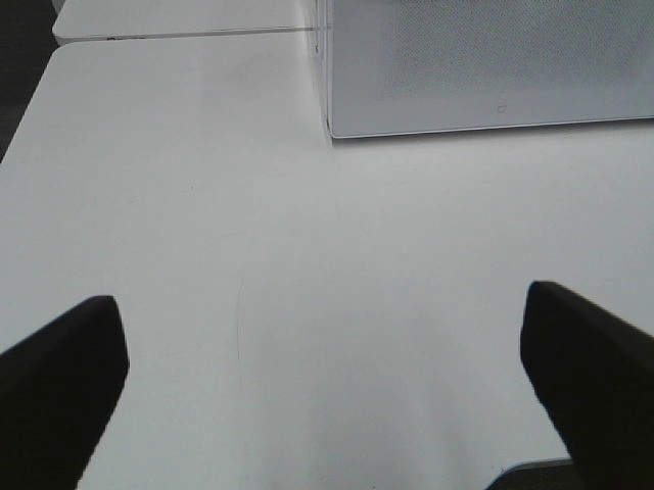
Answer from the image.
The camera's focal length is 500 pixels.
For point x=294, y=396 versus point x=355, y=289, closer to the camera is point x=294, y=396.
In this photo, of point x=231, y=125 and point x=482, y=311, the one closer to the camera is point x=482, y=311.
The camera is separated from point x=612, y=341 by 90 mm.
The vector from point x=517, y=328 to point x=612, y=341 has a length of 255 mm.
